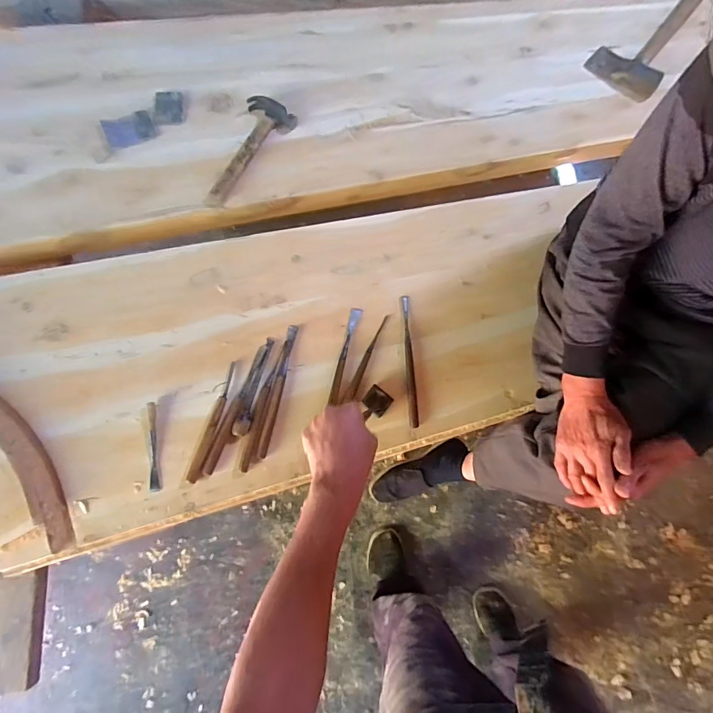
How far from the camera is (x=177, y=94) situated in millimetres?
968

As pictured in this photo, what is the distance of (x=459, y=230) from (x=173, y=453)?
0.712 m

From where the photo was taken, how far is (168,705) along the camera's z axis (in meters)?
1.267

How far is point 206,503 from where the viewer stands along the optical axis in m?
0.797

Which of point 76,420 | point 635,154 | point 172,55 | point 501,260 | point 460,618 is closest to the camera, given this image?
point 635,154

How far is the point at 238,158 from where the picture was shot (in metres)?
0.929

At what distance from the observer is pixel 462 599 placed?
54.96 inches

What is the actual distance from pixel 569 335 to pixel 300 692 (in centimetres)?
59.0

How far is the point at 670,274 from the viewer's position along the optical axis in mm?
655

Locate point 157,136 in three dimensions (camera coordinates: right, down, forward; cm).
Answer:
(-43.9, -48.7, 96.3)

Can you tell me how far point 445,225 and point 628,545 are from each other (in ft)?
3.977

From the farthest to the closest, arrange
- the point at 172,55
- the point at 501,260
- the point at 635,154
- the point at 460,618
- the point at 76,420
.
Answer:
1. the point at 460,618
2. the point at 172,55
3. the point at 501,260
4. the point at 76,420
5. the point at 635,154

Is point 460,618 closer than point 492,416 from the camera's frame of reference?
No

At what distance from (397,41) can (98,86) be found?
0.710m

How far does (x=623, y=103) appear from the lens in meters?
0.991

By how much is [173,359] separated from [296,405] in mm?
257

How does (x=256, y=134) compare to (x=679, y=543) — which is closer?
(x=256, y=134)

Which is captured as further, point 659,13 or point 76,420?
point 659,13

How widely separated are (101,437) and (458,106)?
102.7 centimetres

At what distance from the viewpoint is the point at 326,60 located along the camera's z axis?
1015 mm

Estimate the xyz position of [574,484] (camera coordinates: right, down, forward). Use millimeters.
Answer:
(346, 204, 693)

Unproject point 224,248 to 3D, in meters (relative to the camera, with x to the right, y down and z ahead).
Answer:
(-0.263, -0.216, 0.869)

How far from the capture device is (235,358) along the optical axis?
853 millimetres
